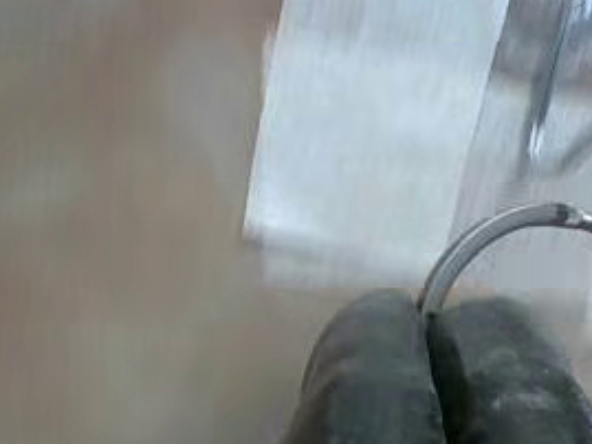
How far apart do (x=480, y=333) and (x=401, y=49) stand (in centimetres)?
4.8

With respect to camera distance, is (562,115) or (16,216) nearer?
(16,216)

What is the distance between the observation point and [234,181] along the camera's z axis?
0.398 ft

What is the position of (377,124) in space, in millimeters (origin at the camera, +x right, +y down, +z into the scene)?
(11, -14, 127)

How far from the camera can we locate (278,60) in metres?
0.12

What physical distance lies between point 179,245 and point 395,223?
0.03 m

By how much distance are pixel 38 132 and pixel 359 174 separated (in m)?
0.04

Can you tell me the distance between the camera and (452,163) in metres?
0.13

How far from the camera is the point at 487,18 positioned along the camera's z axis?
13.1cm

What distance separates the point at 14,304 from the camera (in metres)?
0.11

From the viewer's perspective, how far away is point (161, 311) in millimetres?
121

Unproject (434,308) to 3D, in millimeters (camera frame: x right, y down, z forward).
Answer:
(19, 13, 124)

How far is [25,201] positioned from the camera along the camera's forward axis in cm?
11.2

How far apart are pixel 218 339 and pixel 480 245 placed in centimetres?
4.2

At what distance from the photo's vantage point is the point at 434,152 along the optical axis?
0.432ft

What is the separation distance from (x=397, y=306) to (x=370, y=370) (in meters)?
0.04

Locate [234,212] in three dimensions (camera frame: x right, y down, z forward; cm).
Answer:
(-0.9, -0.1, 12.2)

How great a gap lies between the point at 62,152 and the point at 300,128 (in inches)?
1.25

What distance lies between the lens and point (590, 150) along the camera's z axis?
5.62 inches
